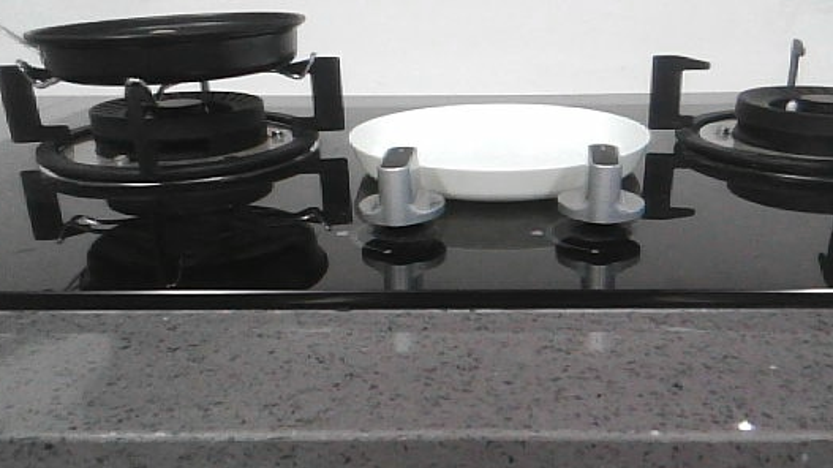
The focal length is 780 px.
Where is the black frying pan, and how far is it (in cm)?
(198, 48), 43.2 cm
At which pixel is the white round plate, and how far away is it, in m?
(452, 139), 0.558 m
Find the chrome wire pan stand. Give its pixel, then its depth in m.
(38, 75), 0.503 m
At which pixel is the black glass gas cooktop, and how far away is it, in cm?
(402, 249), 36.0 cm
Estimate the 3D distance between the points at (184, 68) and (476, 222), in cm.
18.6
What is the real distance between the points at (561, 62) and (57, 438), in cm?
63.9
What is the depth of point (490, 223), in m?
0.411
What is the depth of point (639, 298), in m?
0.311
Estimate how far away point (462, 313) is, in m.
0.313
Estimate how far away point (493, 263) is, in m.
0.859
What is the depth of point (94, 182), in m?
0.454
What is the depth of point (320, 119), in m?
0.537
